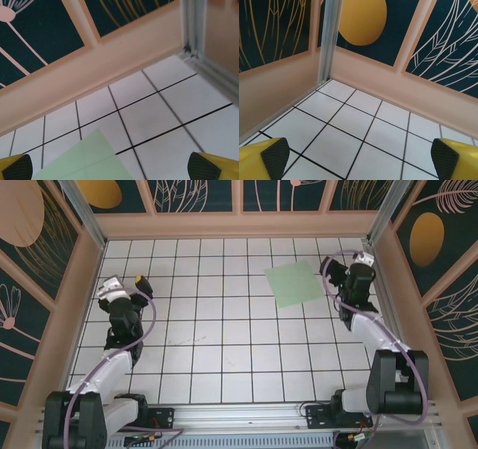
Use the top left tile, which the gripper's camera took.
left-right and up-down from the gripper axis to the sheet at (86, 170)	left by 0.041 m; down by 0.185 m
end effector to the sheet at (86, 170) axial	0.153 m
